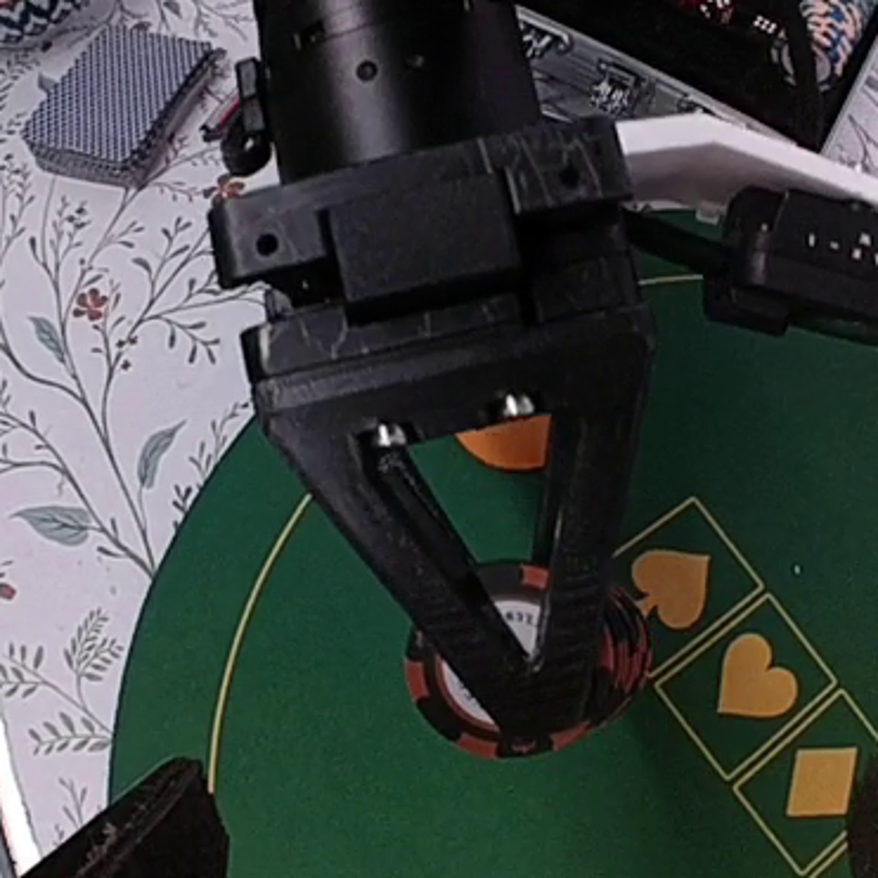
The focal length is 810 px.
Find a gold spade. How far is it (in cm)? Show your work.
Position in the image: (673, 576)
Edges: (666, 624), (672, 551)
Apparent span = sqrt((672 - 666)^2 + (624 - 551)^2) = 73 px
True span ≈ 2.6 cm
Depth = focal length * true span / apparent span = 810 * 2.6 / 73 = 28.8 cm
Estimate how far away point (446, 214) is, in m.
0.119
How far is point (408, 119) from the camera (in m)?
0.142
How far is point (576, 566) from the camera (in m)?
0.141
